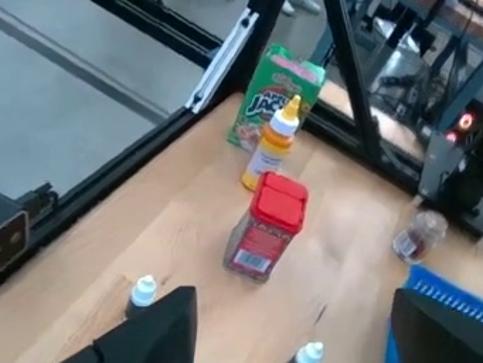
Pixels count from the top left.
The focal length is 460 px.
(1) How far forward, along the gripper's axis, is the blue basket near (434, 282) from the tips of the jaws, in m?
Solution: In the pointing direction, the distance still to close between the jaws and the blue basket near (434, 282) is 0.315 m.
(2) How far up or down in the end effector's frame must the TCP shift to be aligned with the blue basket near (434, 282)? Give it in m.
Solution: The up/down move of the end effector in its own frame that lines it up with the blue basket near (434, 282) is 0.154 m down.
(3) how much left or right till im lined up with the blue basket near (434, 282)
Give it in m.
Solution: The TCP must translate sideways to align with the blue basket near (434, 282), by 0.166 m to the right.
